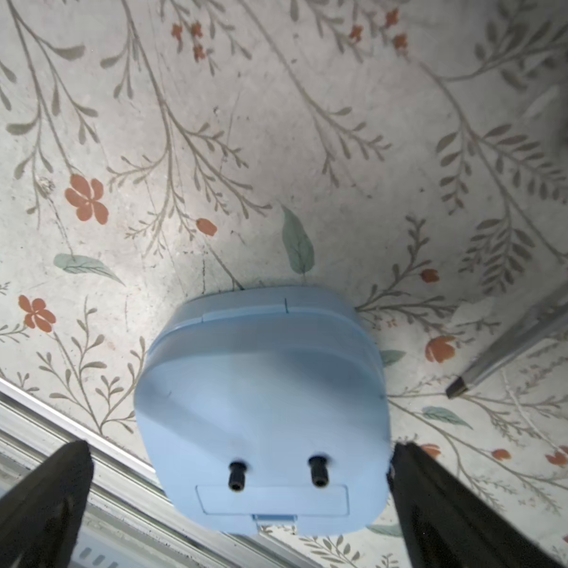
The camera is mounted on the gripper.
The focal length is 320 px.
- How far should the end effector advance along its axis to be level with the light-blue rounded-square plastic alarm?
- 1.6 cm.
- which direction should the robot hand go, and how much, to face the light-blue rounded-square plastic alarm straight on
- Right by 0.6 cm, up by 0.3 cm.
